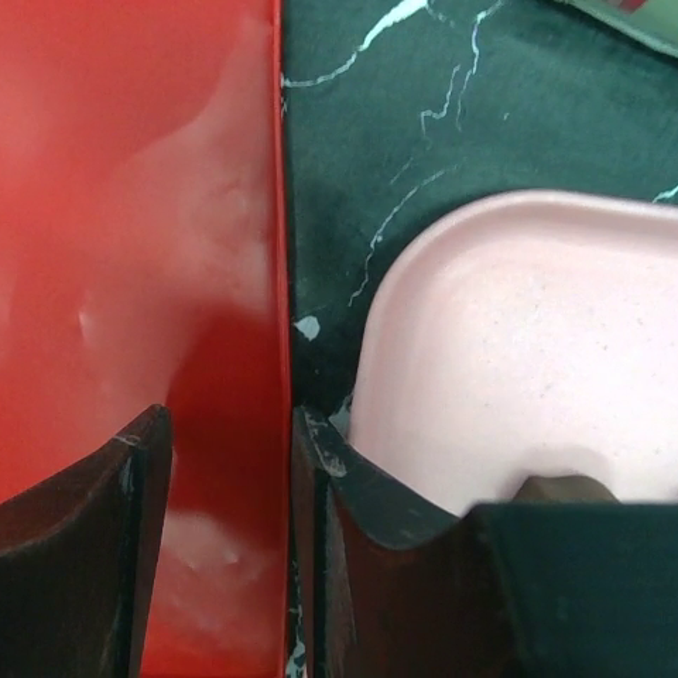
Input: Is the pink tray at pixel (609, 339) left or right of the gripper, and by how much? No need to be exact. Don't use digits.
Output: Right by nine centimetres.
Input: What's the camera's distance to the pink tray? No need to be exact. Don't use digits.
Output: Fourteen centimetres.
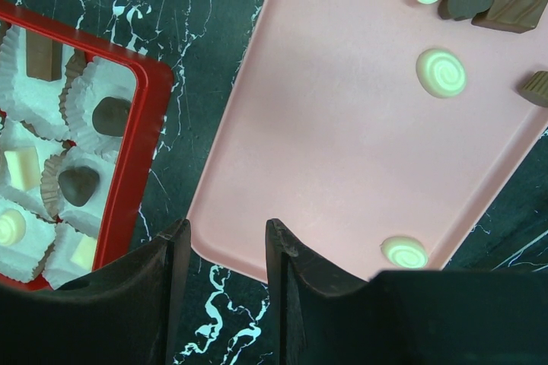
Input: Is the pink tray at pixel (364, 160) left or right of the gripper, and by how much? No need to be exact. Don't use digits.
Output: Right by eleven centimetres.
Input: What's the camera's distance to the dark brown chocolate at pixel (512, 15)? No need to be exact. Don't use digits.
Output: Twenty-one centimetres.
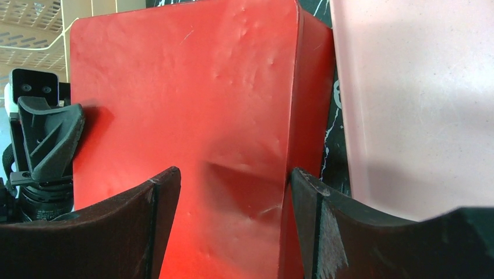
Input: Is the pink tray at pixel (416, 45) left or right of the gripper, and by how much? No need to be exact. Don't use digits.
Output: Right by eleven centimetres.
Input: What's the camera's distance to the pink tray? No need to be exact. Don't use digits.
Output: Sixteen centimetres.
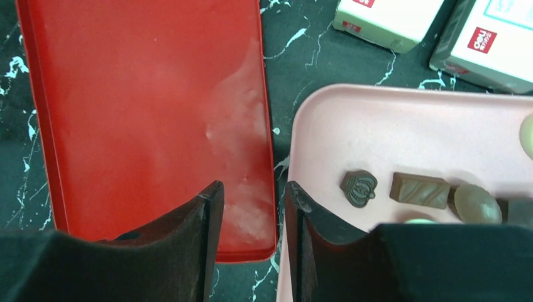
Input: Is the box at pixel (389, 22) left or right of the gripper, and by how much? No need to be exact. Don't use digits.
Output: Right by eight centimetres.
Input: What's the camera's distance to the box at pixel (389, 22)? No need to be exact. Don't use digits.
Output: Sixteen centimetres.
